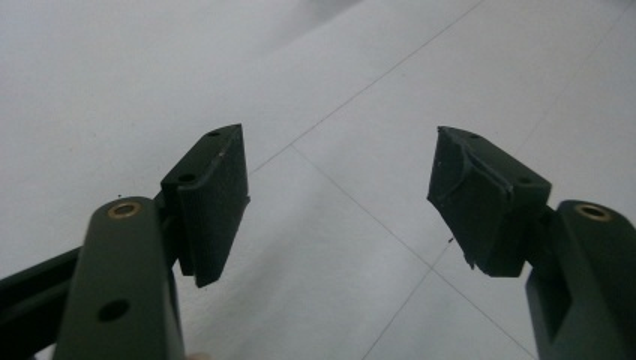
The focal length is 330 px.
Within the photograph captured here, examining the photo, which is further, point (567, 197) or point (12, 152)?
point (567, 197)

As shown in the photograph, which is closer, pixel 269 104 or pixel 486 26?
pixel 269 104

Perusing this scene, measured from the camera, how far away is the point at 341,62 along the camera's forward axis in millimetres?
214

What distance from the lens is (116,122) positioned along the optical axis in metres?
0.17

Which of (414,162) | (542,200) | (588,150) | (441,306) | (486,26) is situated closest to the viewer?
(542,200)

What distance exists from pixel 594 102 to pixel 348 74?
0.17 metres

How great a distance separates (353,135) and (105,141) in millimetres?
128

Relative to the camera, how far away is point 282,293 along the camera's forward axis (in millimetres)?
135

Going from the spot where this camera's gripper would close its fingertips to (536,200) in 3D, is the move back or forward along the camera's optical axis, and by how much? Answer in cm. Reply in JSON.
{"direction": "back", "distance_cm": 3.3}

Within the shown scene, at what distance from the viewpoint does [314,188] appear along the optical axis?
0.534ft

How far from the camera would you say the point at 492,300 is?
0.14 metres

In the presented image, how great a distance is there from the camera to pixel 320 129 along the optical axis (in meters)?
0.18

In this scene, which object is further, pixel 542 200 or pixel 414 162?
pixel 414 162

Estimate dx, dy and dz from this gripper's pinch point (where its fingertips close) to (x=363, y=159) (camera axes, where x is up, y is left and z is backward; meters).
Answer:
(0.006, -0.020, -0.067)

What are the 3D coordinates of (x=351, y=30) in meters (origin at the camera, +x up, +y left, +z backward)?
(0.107, -0.024, -0.233)

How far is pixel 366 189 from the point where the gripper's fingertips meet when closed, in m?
0.06

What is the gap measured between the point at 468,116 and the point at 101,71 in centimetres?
22.0

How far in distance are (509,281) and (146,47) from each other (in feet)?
0.79

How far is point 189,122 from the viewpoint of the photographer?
17.5 centimetres

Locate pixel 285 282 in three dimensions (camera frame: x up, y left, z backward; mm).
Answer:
(-43, 14, -138)

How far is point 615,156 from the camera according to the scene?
19.8 cm

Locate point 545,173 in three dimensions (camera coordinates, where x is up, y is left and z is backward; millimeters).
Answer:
(4, -130, -185)

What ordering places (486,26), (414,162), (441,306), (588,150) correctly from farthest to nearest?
1. (486,26)
2. (588,150)
3. (414,162)
4. (441,306)

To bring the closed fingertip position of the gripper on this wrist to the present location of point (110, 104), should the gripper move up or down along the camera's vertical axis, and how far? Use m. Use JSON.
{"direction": "up", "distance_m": 0.037}

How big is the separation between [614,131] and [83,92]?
0.32 m

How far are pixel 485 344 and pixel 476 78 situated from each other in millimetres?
166

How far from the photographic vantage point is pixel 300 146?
0.17 m
